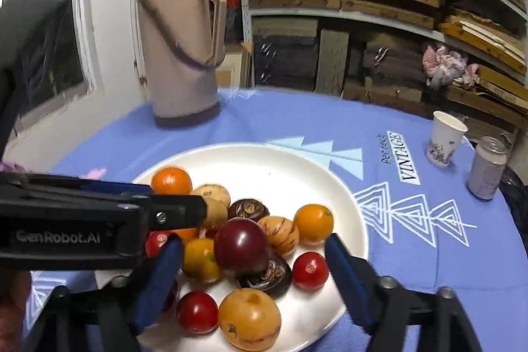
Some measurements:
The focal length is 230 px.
Operator: Does the tall beige thermos jug fall short of being as close to the camera as the dark red fruit @ (242,249)?
Robot: Yes
Operator: If this photo were mirrored side-to-side, on which side of centre would the tall beige thermos jug be: left or right?
Robot: Right
Operator: Scanning the photo from top to bottom, do you reach the tall beige thermos jug after the dark red fruit @ (242,249)?
Robot: No
